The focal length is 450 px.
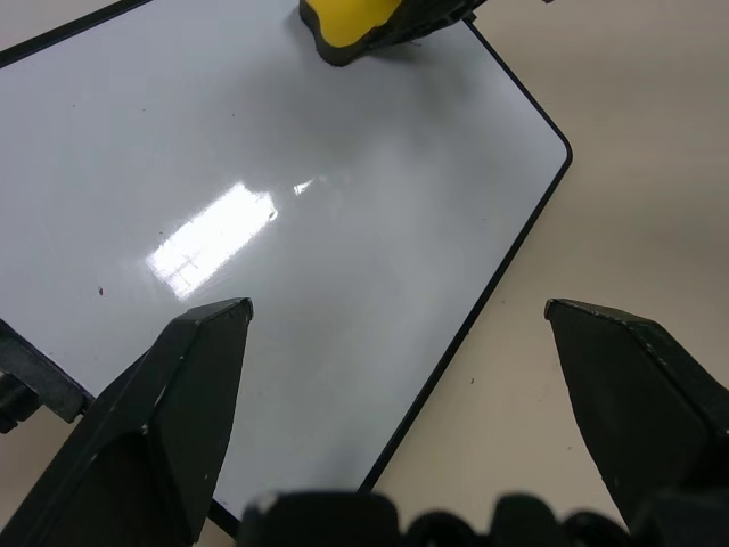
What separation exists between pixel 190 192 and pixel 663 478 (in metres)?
0.156

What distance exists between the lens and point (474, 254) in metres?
0.221

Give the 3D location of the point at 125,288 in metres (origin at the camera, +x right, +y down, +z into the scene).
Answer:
(-0.076, 0.004, 0.142)

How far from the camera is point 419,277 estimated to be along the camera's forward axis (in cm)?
20.3

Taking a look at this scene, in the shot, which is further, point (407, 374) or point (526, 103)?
point (526, 103)

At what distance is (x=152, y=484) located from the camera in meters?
0.062

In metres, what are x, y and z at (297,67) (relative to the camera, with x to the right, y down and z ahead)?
(-0.030, -0.093, 0.199)

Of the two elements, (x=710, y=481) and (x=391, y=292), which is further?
(x=391, y=292)

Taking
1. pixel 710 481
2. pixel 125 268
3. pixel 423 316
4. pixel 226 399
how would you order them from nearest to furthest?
pixel 710 481, pixel 226 399, pixel 125 268, pixel 423 316

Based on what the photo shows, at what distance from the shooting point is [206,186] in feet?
0.543

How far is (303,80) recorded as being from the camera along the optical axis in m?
0.199

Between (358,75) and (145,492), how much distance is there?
198mm

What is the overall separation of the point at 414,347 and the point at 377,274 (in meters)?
0.035

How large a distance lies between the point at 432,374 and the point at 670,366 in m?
0.129

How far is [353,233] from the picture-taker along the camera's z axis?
192 mm

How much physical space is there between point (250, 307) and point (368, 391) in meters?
0.085

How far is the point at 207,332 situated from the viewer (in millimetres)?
76

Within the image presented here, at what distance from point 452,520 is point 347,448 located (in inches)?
4.45

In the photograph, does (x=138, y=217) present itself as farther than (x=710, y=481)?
Yes

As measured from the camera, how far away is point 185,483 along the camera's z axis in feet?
0.214

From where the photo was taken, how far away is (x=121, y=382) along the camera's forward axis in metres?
0.065

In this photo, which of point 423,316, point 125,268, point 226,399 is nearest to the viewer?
point 226,399

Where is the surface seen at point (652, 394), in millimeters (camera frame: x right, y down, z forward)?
(44, 18, 68)
